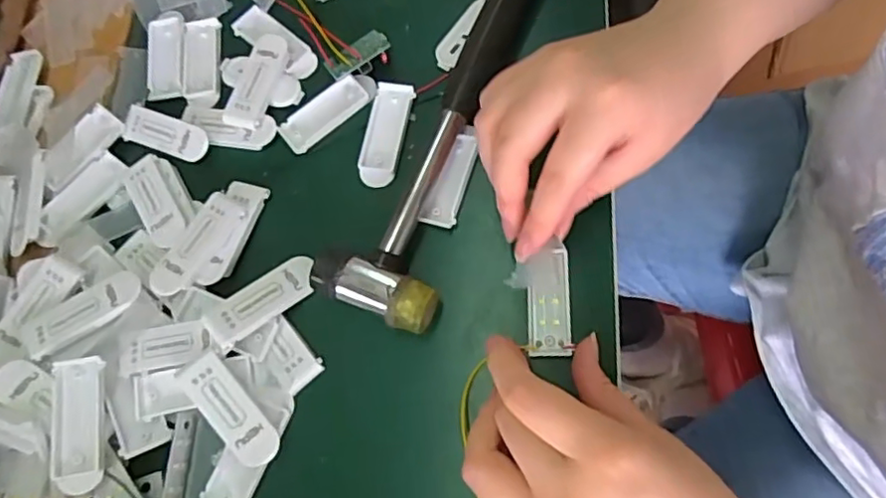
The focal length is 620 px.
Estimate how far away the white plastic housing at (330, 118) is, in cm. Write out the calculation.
Endpoints: (286, 143), (370, 78)
True size ≈ 5.9 cm
Size in the image = √((370 - 286)² + (143 - 78)²) = 106 px
Depth = focal length × true size / size in the image = 620 × 5.9 / 106 = 34.5 cm
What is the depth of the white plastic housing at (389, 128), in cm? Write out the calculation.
Endpoints: (398, 83), (371, 188)
True size ≈ 5.8 cm
Size in the image = √((398 - 371)² + (188 - 83)²) = 108 px
Depth = focal length × true size / size in the image = 620 × 5.8 / 108 = 33.3 cm
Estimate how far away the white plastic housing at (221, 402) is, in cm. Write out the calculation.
Endpoints: (193, 361), (270, 461)
True size ≈ 5.7 cm
Size in the image = √((270 - 193)² + (461 - 361)²) = 126 px
Depth = focal length × true size / size in the image = 620 × 5.7 / 126 = 28.0 cm
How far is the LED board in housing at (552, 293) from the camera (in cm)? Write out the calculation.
Endpoints: (545, 247), (551, 356)
True size ≈ 5.2 cm
Size in the image = √((551 - 545)² + (356 - 247)²) = 109 px
Depth = focal length × true size / size in the image = 620 × 5.2 / 109 = 29.6 cm
